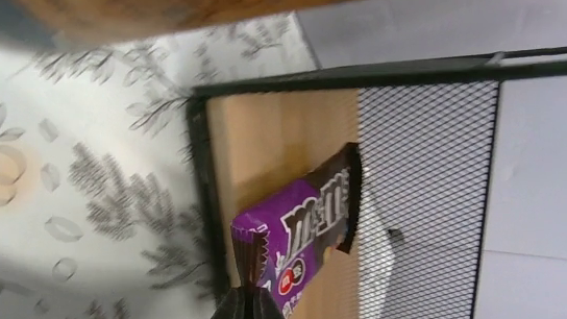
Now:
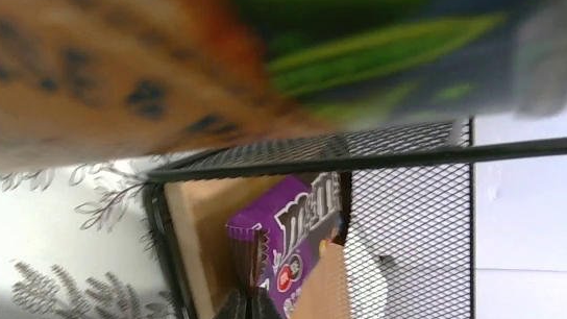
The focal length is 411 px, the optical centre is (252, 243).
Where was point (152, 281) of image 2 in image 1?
[186, 193]
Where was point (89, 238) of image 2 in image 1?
[136, 138]
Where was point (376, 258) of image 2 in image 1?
[386, 230]
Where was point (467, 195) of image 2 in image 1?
[486, 160]
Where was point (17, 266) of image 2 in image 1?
[75, 147]
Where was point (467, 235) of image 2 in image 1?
[481, 200]
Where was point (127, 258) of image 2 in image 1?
[167, 165]
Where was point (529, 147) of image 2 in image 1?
[558, 63]
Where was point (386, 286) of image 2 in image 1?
[393, 259]
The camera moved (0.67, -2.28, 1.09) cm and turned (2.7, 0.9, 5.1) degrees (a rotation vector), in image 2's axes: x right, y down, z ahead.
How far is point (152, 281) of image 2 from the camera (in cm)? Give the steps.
In image 1: (186, 193)
Lens distortion: small
Corrected for the turn = (186, 193) rotated by (-2.7, -0.9, -5.1) degrees = (176, 219)
Shift in y = 219 − 281 = -62 px
Pixels from centre = 219 − 243 = -24 px
Depth = (focal length × move down − pixels from centre × move ahead) / shift = (411 × (-2.28) − (-24) × 1.09) / (-62) = (-937.08 − (-26.16)) / (-62) = -910.92 / (-62) = 14.7 cm
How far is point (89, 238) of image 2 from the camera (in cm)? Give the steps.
In image 1: (136, 138)
Lens distortion: small
Corrected for the turn = (136, 138) rotated by (-2.7, -0.9, -5.1) degrees = (122, 169)
Shift in y = 169 − 238 = -69 px
Pixels from centre = 169 − 243 = -74 px
Depth = (focal length × move down − pixels from centre × move ahead) / shift = (411 × (-2.28) − (-74) × 1.09) / (-69) = (-937.08 − (-80.66)) / (-69) = -856.42 / (-69) = 12.4 cm
